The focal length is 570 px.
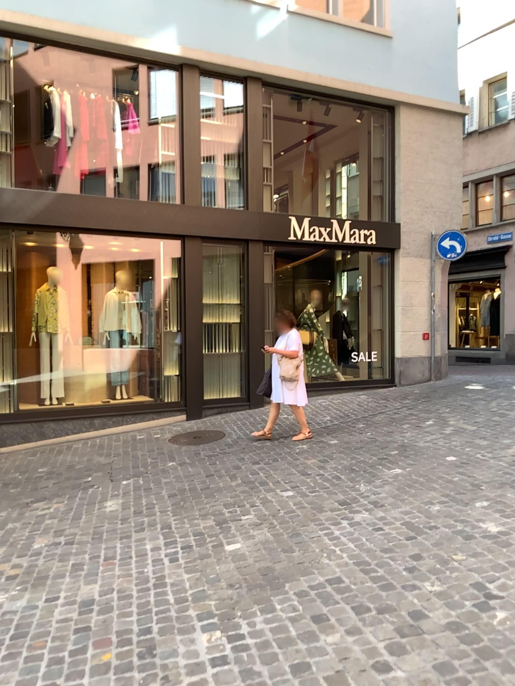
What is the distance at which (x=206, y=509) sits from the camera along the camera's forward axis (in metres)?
4.55

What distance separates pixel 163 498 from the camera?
4.95 meters

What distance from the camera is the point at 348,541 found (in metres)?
3.57

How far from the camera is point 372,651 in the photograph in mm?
2391

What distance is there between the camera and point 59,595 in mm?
3236

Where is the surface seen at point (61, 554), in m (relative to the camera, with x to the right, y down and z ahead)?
(-1.33, 1.44, 3.86)

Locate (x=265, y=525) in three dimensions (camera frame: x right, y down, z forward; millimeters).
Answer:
(49, 1299, 4027)

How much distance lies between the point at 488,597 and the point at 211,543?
1779mm

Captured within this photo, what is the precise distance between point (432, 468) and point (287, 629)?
266 cm

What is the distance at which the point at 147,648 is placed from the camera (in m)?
2.58

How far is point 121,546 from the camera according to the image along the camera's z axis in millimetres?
3914

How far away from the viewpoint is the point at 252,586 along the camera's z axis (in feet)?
10.2

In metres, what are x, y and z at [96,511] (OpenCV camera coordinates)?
(-1.34, 1.42, 4.73)

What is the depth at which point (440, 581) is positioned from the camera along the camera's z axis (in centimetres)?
291
